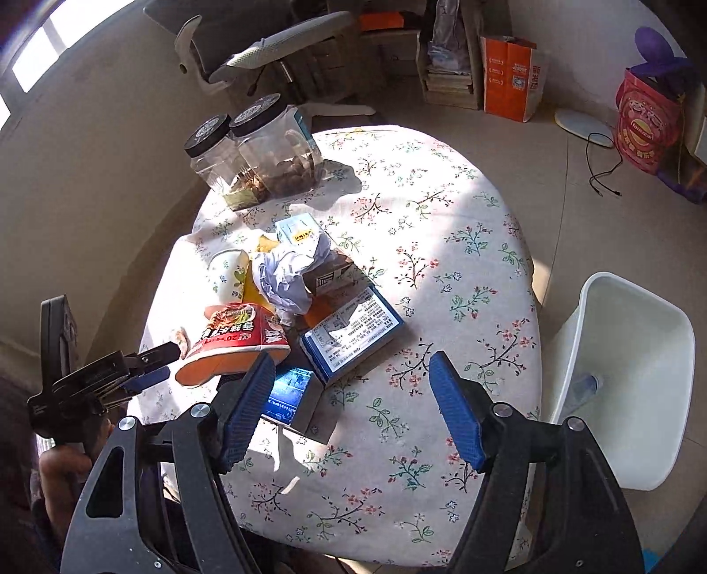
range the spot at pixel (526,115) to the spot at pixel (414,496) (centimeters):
116.9
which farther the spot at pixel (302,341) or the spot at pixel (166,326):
spot at pixel (166,326)
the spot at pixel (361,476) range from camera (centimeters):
21.4
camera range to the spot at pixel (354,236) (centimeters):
35.0
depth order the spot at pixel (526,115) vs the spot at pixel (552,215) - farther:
spot at pixel (526,115)
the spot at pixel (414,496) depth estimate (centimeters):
19.1
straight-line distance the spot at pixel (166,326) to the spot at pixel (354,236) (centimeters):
35.8
